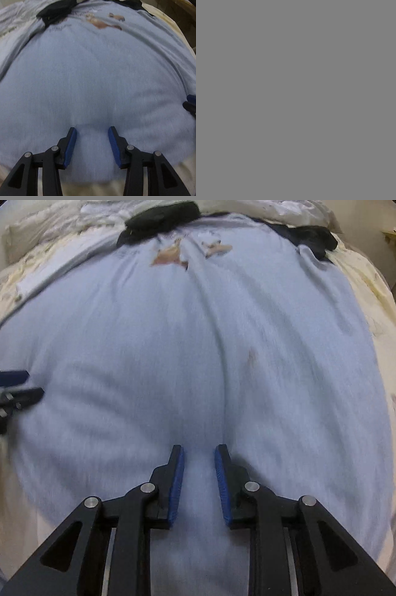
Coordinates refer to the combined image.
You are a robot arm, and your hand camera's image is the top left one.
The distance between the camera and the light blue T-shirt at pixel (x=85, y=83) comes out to 5.9 inches.
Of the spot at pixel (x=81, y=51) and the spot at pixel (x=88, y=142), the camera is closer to the spot at pixel (x=88, y=142).
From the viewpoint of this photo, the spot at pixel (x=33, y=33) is 8.9 inches away.
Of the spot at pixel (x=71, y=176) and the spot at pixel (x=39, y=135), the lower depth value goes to the spot at pixel (x=71, y=176).
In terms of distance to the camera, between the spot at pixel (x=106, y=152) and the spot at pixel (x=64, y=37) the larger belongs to the spot at pixel (x=64, y=37).
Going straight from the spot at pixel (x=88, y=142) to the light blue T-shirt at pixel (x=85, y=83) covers 3.5 inches.
